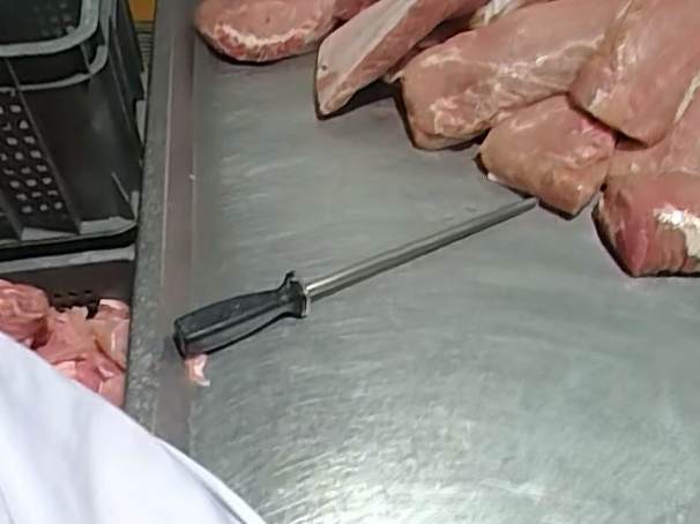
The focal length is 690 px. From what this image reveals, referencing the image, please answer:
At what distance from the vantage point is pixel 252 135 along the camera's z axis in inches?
32.42

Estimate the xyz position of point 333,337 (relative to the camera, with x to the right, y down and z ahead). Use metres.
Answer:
(-0.016, 0.070, 0.642)

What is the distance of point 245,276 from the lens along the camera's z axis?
2.256 feet

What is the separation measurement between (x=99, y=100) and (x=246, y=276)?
0.235 metres

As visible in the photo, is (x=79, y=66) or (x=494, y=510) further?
(x=79, y=66)

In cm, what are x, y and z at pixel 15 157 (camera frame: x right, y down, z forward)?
(-34.5, -10.8, 71.3)

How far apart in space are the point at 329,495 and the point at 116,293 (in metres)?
0.407

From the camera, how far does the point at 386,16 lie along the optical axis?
838mm

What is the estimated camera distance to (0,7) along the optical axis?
931 mm

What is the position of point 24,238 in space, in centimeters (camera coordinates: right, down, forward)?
(-37.9, -2.8, 80.6)

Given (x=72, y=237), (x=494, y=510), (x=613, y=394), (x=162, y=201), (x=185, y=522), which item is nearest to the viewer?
(x=185, y=522)

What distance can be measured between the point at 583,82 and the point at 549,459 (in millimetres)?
453

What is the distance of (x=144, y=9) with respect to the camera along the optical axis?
243.3 centimetres

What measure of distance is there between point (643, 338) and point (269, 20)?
1.991 feet

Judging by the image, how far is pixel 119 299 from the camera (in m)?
0.825

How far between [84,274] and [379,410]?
0.403 meters

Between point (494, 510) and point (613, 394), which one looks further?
point (613, 394)

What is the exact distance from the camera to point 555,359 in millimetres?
636

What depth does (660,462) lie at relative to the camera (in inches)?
22.59

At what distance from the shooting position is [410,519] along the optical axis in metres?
0.538

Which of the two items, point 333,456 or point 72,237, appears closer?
point 333,456

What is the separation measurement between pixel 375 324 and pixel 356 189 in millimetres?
183

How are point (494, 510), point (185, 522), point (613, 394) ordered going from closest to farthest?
point (185, 522) → point (494, 510) → point (613, 394)
